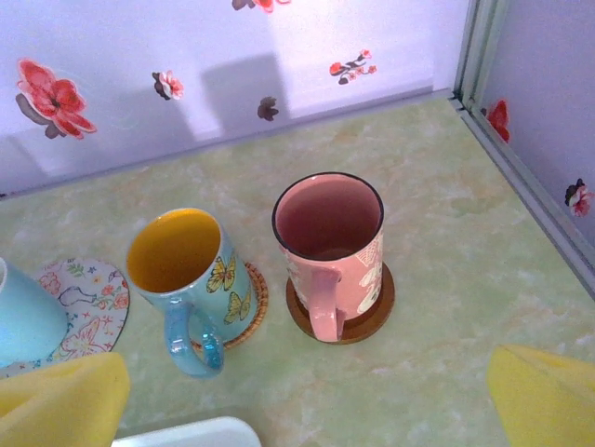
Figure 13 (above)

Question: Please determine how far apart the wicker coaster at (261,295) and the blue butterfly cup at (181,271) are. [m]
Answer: ~0.087 meters

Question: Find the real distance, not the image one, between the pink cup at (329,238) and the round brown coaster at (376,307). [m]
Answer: ~0.081 meters

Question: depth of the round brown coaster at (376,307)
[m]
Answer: ~0.348 meters

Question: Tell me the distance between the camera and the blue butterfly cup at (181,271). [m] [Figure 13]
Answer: ~0.346 meters

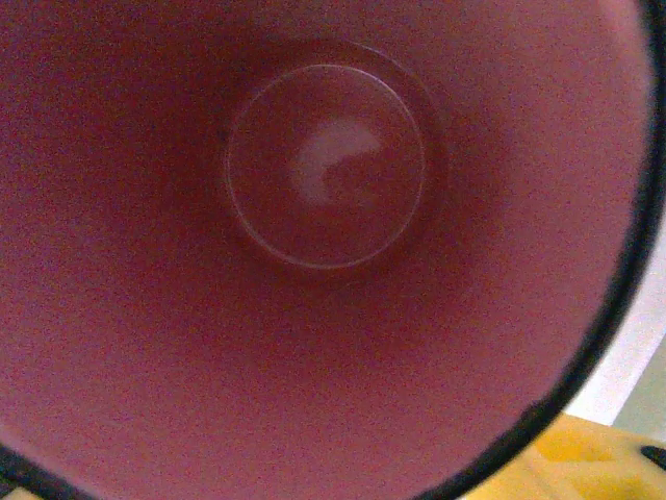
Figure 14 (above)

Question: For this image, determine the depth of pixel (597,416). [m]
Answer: ~0.154 meters

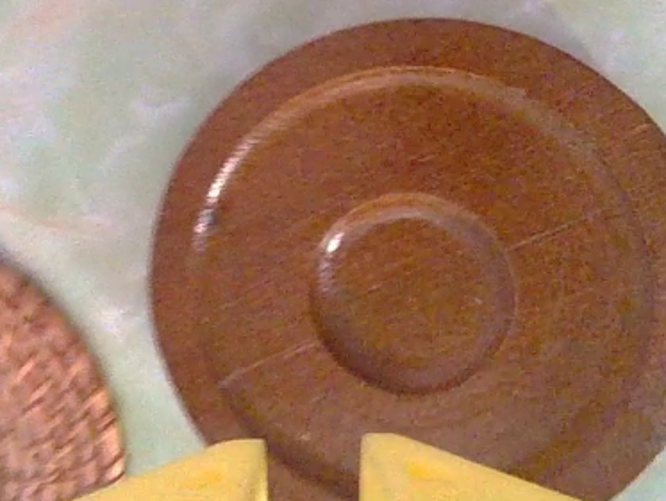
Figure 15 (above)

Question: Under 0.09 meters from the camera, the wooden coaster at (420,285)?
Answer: no

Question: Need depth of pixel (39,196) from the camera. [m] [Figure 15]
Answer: ~0.157 meters

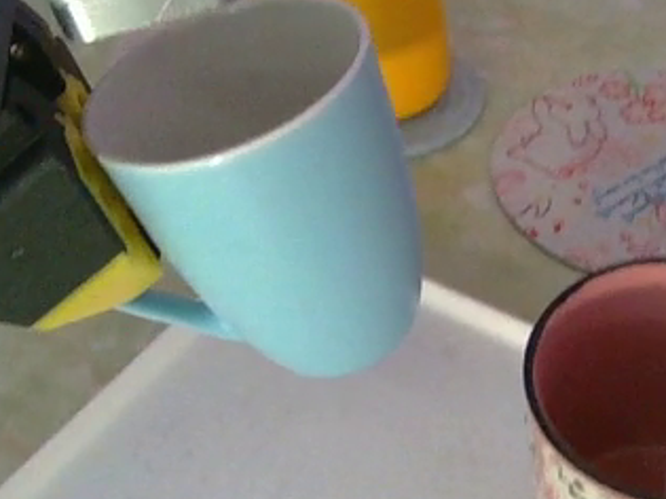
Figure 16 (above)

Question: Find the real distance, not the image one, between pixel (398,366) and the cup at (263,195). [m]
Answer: ~0.190 meters

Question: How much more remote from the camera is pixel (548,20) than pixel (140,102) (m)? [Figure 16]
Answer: ~0.314 meters

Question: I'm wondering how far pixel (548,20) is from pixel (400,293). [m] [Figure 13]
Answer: ~0.347 meters

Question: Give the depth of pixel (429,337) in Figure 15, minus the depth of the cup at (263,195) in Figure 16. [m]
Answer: -0.074 meters

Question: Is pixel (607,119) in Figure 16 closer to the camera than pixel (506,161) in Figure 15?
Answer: no

